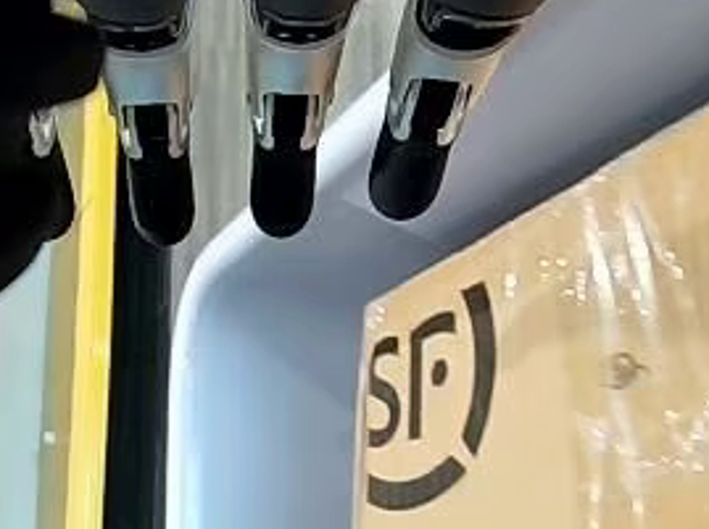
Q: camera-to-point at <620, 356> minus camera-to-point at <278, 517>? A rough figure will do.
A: -5 in
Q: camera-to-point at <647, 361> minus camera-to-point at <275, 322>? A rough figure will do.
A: -6 in
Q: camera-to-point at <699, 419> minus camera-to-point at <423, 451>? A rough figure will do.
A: -3 in
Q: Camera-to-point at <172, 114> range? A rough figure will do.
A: 6 in
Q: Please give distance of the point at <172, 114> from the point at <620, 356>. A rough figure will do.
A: 4 in
